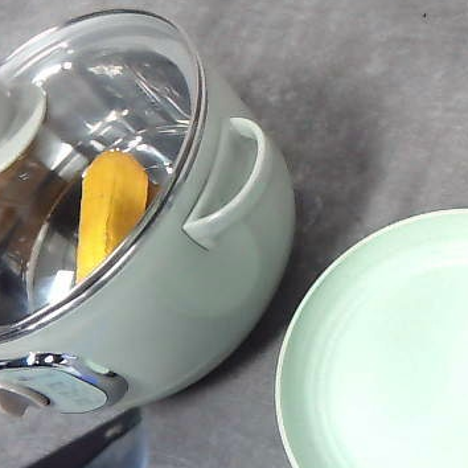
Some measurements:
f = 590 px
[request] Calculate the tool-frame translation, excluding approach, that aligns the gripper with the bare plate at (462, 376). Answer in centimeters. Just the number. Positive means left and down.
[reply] (-8.5, 8.8)
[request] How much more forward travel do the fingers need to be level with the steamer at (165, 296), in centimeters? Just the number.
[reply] 18.9
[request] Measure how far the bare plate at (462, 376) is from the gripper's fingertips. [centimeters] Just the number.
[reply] 22.4
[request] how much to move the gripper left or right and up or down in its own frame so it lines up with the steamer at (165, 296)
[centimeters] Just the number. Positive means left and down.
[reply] (8.0, 3.9)
